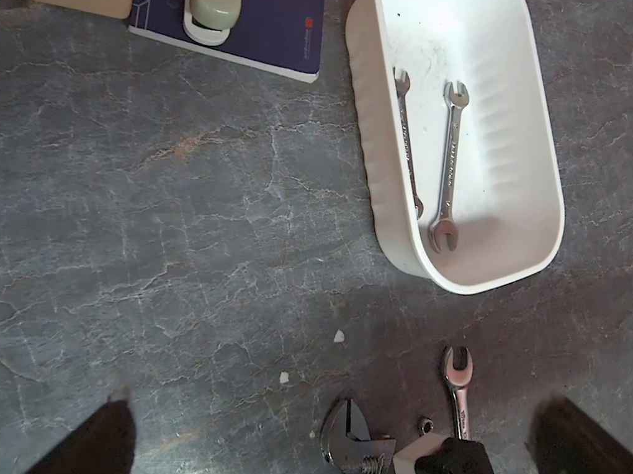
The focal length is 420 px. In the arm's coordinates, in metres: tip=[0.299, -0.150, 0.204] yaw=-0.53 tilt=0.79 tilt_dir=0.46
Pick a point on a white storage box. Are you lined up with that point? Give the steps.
White storage box: at (440, 13)
Spot straight below the gripper: (185, 317)
Error right in the picture ≈ 0.213 m
Error up in the picture ≈ 0.246 m
Picture right, in the arm's axes = (cos(yaw), sin(yaw)) = (cos(-0.53), sin(-0.53)) = (0.863, -0.506)
Picture up, in the arm's axes = (-sin(yaw), cos(yaw)) = (0.506, 0.863)
Move = error right · picture right + error up · picture up = 0.213 · (0.863, -0.506) + 0.246 · (0.506, 0.863) = (0.308, 0.105) m
Goal = tip + move = (0.299, -0.150) + (0.308, 0.105) = (0.607, -0.045) m
Distance to move = √(0.308² + 0.105²) = 0.325 m
Lined up (within 0.02 m)? 0.325 ≥ 0.02, so no
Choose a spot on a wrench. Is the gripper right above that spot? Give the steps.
Wrench: at (444, 233)
Spot straight below the gripper: (185, 317)
Error right in the picture ≈ 0.210 m
Error up in the picture ≈ 0.053 m
Picture right, in the arm's axes = (cos(yaw), sin(yaw)) = (cos(-0.53), sin(-0.53)) = (0.863, -0.506)
Picture up, in the arm's axes = (-sin(yaw), cos(yaw)) = (0.506, 0.863)
Move = error right · picture right + error up · picture up = 0.210 · (0.863, -0.506) + 0.053 · (0.506, 0.863) = (0.208, -0.061) m
Goal = tip + move = (0.299, -0.150) + (0.208, -0.061) = (0.507, -0.211) m
Distance to move = √(0.208² + (-0.061)²) = 0.217 m
Lined up (within 0.02 m)? 0.217 ≥ 0.02, so no
